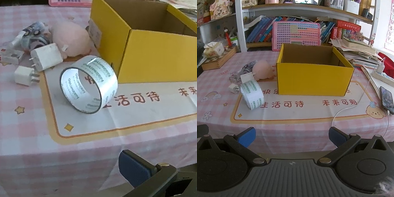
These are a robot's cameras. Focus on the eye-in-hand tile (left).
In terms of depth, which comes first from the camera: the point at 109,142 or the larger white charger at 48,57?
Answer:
point at 109,142
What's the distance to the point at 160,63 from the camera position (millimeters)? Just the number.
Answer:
401
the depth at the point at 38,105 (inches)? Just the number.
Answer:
13.0
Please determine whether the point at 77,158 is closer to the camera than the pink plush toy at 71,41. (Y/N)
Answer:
Y
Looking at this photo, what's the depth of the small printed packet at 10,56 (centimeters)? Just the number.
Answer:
38.9
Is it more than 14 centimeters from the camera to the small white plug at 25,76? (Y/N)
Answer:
Y
